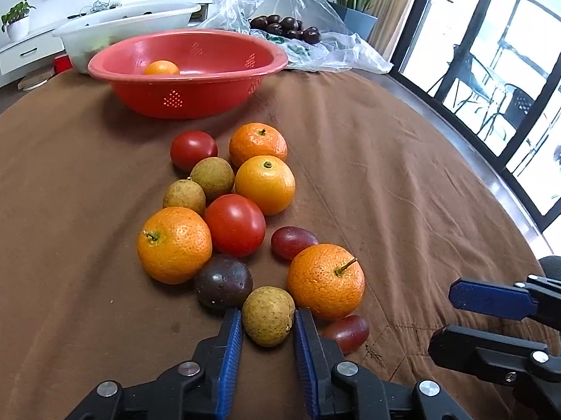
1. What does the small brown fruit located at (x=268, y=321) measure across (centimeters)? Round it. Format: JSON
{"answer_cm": 2}
